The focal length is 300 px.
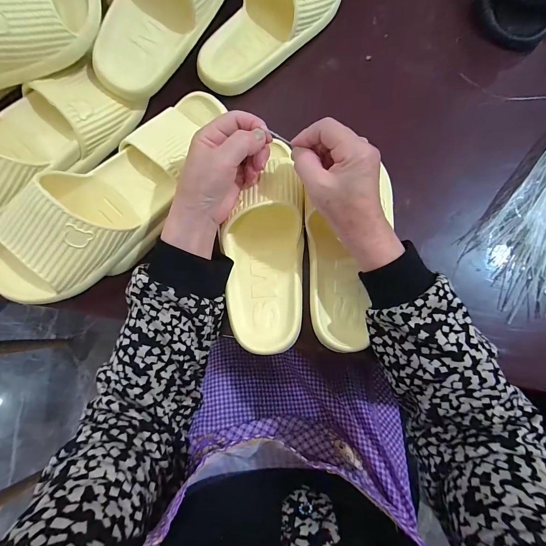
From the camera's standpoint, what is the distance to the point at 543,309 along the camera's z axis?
1.121 feet

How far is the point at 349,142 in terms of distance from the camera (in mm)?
245

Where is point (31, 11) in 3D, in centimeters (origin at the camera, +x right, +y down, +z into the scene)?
(-25.1, -27.3, 29.8)

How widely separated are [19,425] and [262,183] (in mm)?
1374

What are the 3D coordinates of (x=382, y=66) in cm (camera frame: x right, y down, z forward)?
(15.9, -30.0, 41.4)

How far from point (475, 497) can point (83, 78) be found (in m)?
0.576

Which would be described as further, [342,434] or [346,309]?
[342,434]

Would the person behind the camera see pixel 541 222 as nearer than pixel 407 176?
Yes

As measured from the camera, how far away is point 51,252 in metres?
0.297

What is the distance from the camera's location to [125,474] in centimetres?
24.6

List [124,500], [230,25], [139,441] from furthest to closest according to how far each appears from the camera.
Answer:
1. [230,25]
2. [139,441]
3. [124,500]

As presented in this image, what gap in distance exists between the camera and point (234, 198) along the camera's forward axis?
318mm

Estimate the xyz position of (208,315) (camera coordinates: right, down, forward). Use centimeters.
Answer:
(-6.6, 4.3, 31.2)

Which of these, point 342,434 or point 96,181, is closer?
point 96,181

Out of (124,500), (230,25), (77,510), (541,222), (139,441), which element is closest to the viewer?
(77,510)

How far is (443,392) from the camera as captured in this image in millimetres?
278

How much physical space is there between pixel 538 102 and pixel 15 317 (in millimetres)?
1609

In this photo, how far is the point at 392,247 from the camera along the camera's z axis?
274 millimetres

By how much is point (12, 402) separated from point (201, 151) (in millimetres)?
1351

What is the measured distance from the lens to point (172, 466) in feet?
0.971

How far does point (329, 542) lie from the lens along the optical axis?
0.235 m

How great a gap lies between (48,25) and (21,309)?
1.228 metres

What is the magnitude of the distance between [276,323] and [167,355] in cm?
11.6
